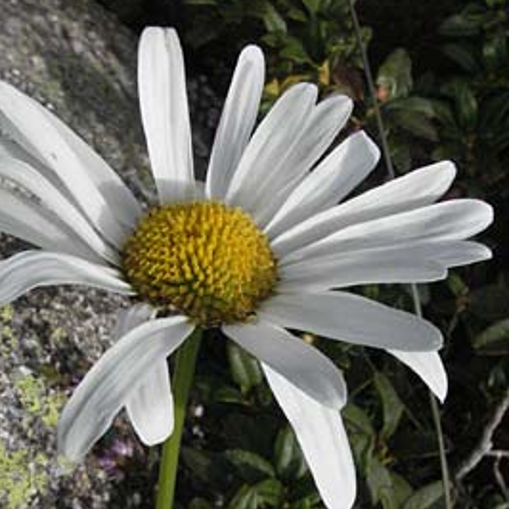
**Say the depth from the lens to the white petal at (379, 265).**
222 mm.

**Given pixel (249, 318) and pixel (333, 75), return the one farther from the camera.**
Pixel (333, 75).

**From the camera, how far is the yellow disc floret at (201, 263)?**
235 mm.

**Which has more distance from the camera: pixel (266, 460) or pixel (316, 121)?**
Pixel (266, 460).

